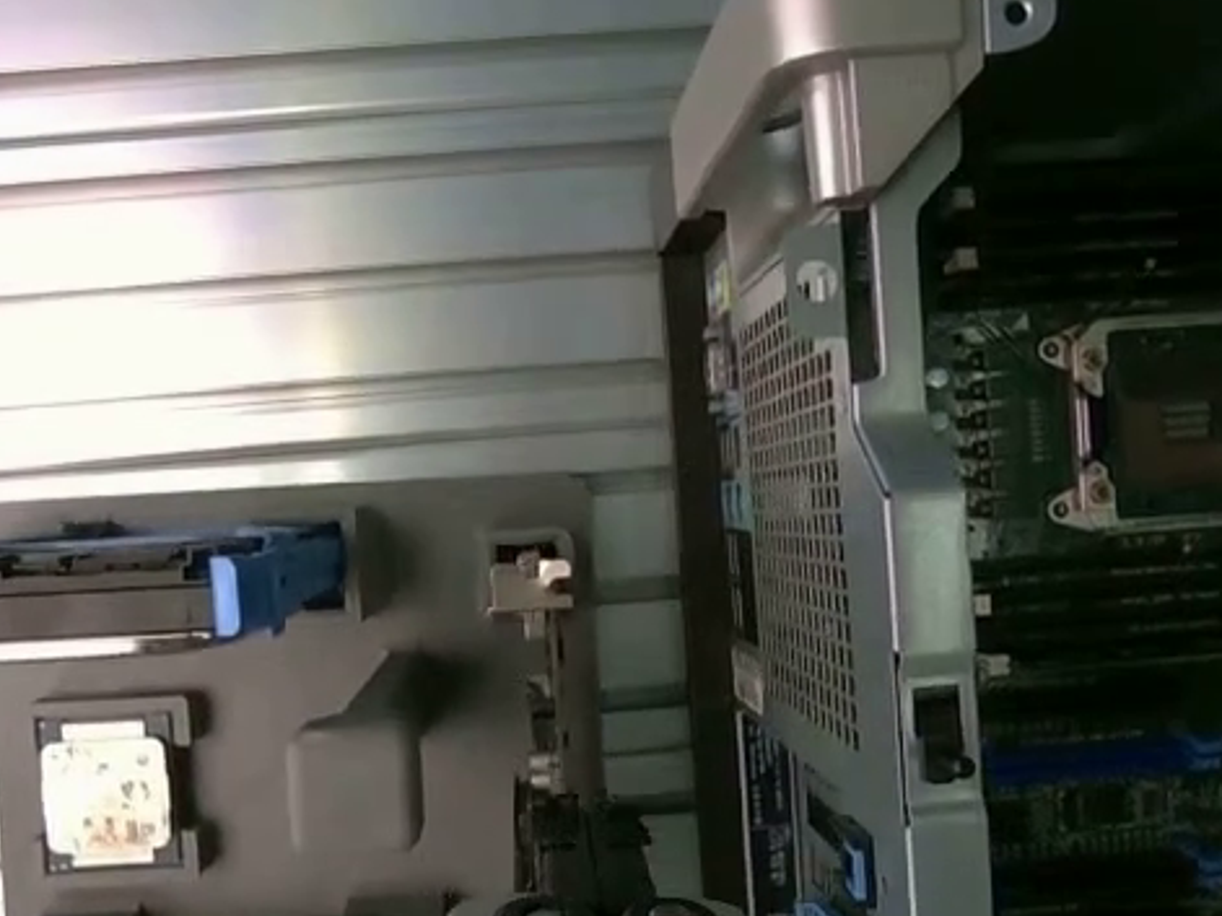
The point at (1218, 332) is 1.7 cm above the work surface.
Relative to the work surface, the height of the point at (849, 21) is 16.7 cm.
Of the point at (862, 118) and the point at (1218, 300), the point at (1218, 300) is lower.
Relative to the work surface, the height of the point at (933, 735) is 16.7 cm.
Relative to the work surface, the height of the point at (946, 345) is 1.8 cm.
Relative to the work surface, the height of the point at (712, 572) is 1.7 cm.
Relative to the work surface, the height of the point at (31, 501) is 0.0 cm.
